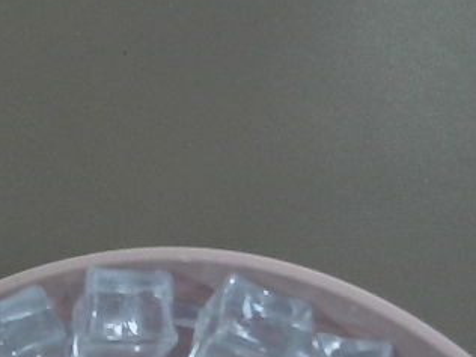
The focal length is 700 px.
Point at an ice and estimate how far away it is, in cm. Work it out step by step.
Position in the image: (253, 332)
Edge pixels: (198, 322), (309, 351)
Apparent size = √((309 − 198)² + (351 − 322)²) = 115 px
True size ≈ 2.7 cm
Depth = focal length × true size ÷ apparent size = 700 × 2.7 ÷ 115 = 16.4 cm
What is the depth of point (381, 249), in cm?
26.5
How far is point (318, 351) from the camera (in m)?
0.165
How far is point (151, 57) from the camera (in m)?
0.302
